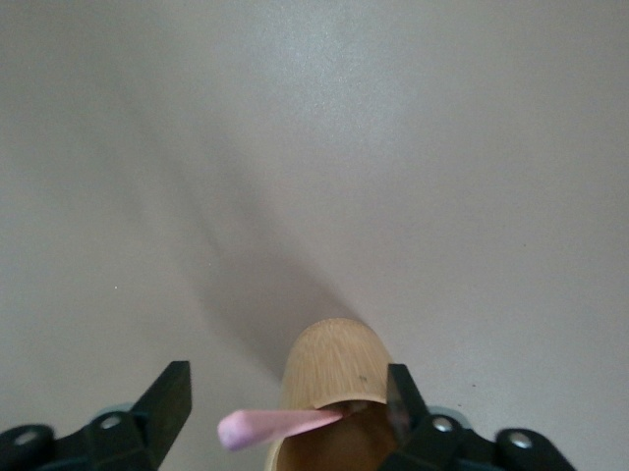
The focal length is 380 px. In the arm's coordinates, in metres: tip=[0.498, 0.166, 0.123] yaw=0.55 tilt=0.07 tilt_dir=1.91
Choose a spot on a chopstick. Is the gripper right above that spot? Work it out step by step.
Chopstick: pixel (279, 425)
Where the gripper would land: (291, 375)
Gap right in the picture ≈ -0.002 m
Gap up in the picture ≈ 0.003 m
Picture right, in the arm's axes = (cos(yaw), sin(yaw)) = (cos(0.55), sin(0.55)) = (0.853, 0.523)
Picture up, in the arm's axes = (-sin(yaw), cos(yaw)) = (-0.523, 0.853)
Move = gap right * picture right + gap up * picture up = -0.002 * (0.853, 0.523) + 0.003 * (-0.523, 0.853) = (-0.003, 0.002) m
Target = tip + move = (0.498, 0.166) + (-0.003, 0.002) = (0.495, 0.168) m
Length of the move = sqrt((-0.003)^2 + 0.002^2) = 0.004 m
Lined up (within 0.02 m)? 0.004 < 0.02, so yes
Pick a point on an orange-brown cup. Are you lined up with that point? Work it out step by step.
Orange-brown cup: pixel (334, 362)
Where the gripper would land: (291, 375)
Gap right in the picture ≈ 0.022 m
Gap up in the picture ≈ -0.011 m, after correcting for the viewing angle (in raw pixels, the point is above the landing spot)
Picture right, in the arm's axes = (cos(yaw), sin(yaw)) = (cos(0.55), sin(0.55)) = (0.853, 0.523)
Picture up, in the arm's axes = (-sin(yaw), cos(yaw)) = (-0.523, 0.853)
Move = gap right * picture right + gap up * picture up = 0.022 * (0.853, 0.523) + (-0.011) * (-0.523, 0.853) = (0.025, 0.002) m
Target = tip + move = (0.498, 0.166) + (0.025, 0.002) = (0.523, 0.168) m
Length of the move = sqrt(0.025^2 + 0.002^2) = 0.025 m
Lined up (within 0.02 m)? 0.025 >= 0.02, so no
